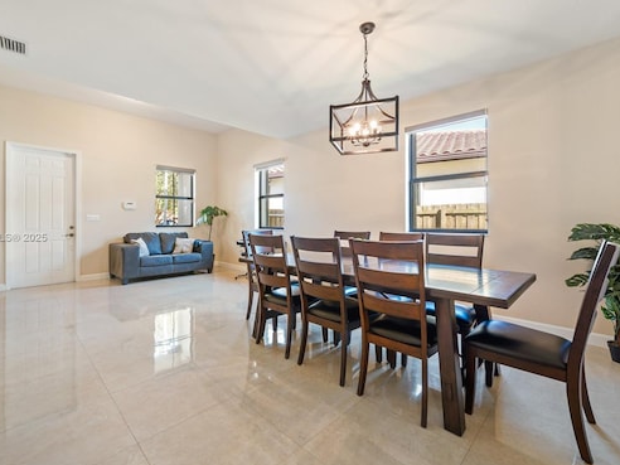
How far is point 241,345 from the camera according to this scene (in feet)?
8.28

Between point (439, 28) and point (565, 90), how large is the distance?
4.70 ft

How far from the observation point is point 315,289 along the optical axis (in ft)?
6.95

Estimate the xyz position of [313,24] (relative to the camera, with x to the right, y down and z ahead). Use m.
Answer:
(0.01, -1.63, 2.37)

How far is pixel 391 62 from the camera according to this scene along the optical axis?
2996 millimetres

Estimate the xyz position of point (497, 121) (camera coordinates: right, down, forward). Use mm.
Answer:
(1929, -1154, 3283)

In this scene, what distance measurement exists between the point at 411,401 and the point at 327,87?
10.4ft

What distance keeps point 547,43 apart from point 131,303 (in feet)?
17.1

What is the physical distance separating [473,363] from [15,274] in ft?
20.4

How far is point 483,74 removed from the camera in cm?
330

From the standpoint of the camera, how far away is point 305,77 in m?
3.21

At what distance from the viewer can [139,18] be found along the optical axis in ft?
7.24

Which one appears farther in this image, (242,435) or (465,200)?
(465,200)

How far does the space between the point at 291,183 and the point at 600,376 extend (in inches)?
171

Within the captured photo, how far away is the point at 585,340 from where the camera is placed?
1.40 m

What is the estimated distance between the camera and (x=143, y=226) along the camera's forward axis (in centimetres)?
581

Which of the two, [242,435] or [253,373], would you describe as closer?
[242,435]

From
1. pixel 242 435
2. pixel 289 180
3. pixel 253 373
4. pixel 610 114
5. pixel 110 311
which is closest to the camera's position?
pixel 242 435

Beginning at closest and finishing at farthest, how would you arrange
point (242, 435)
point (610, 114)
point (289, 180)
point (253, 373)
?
1. point (242, 435)
2. point (253, 373)
3. point (610, 114)
4. point (289, 180)

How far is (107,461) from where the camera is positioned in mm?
1247

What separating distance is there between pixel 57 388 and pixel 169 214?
197 inches

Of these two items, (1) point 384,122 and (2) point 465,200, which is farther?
(2) point 465,200

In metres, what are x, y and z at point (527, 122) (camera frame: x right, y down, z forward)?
(2.12, -1.08, 3.13)
